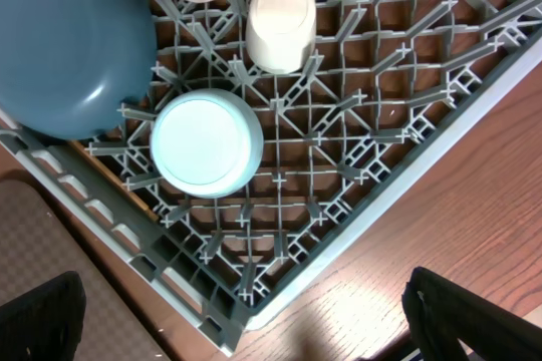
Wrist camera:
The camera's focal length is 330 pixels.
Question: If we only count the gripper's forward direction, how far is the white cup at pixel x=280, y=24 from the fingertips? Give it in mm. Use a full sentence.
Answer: Projected onto the approach axis, the distance from the fingertips to the white cup at pixel x=280, y=24 comes to 240 millimetres.

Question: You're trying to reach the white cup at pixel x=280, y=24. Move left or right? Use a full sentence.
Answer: The side of the gripper that the white cup at pixel x=280, y=24 is on is the right.

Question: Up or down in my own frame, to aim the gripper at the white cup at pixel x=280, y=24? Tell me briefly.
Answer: Move the gripper up.

